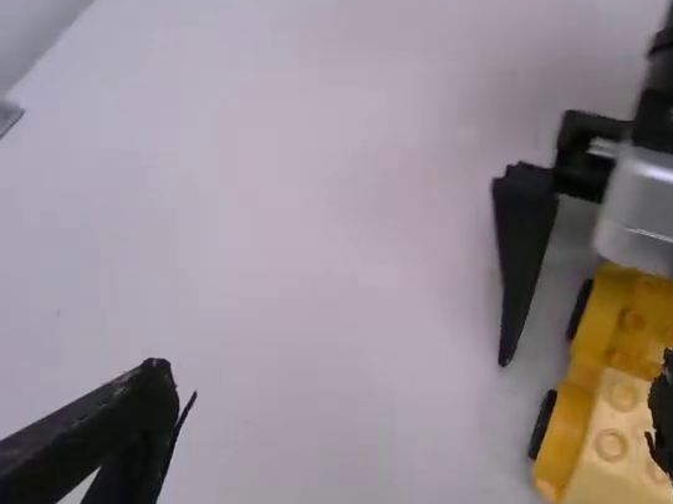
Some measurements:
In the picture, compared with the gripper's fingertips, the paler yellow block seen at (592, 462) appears lower.
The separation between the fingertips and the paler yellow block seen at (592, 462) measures 0.094 m.
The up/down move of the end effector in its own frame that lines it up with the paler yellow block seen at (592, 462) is 0.066 m down.
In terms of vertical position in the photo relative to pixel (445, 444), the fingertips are further up.
